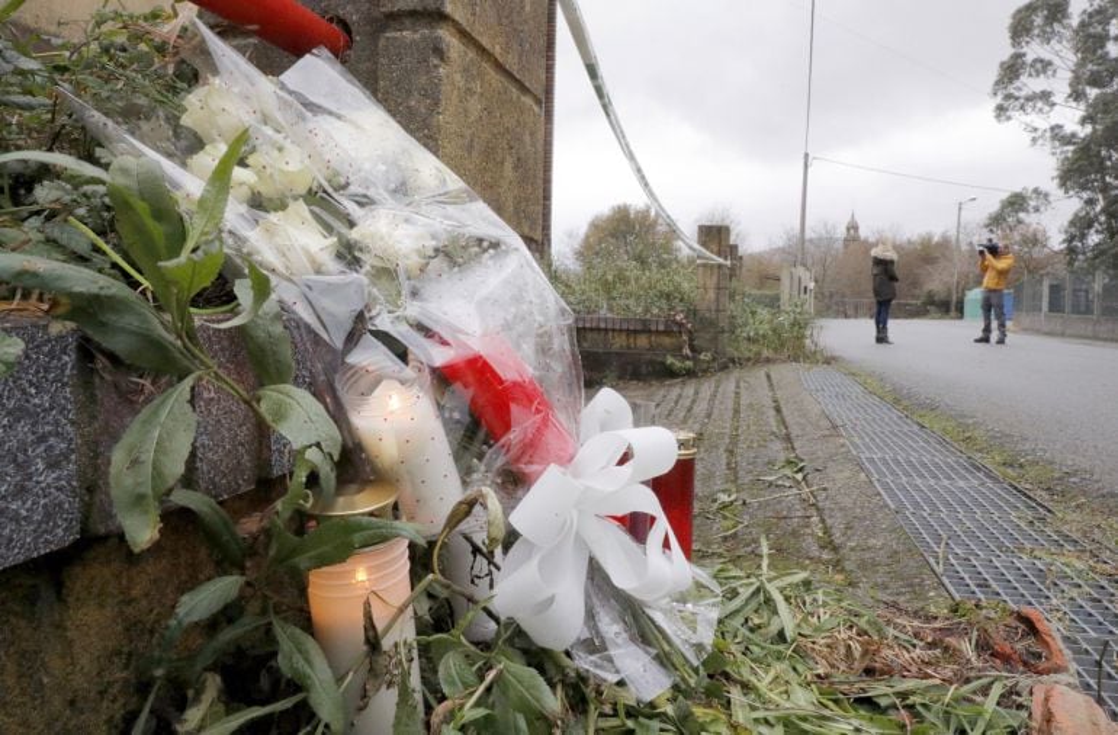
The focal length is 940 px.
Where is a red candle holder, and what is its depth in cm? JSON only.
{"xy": [511, 407], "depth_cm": 61.0}
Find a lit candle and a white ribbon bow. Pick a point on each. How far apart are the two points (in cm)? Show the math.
Lit candle: pixel (405, 445), depth ≈ 55.8 cm
White ribbon bow: pixel (587, 528), depth ≈ 59.2 cm
Offset across the image ≈ 12.2 cm
Depth offset = 59.2 - 55.8 = 3.4 cm
Distance = √(offset across the image² + depth offset²) = √(12.2² + 3.4²) = 12.7 cm
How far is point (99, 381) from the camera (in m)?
0.454
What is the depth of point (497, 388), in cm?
60.6
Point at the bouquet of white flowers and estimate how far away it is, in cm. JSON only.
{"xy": [436, 343], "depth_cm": 59.3}
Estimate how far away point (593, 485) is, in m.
0.583
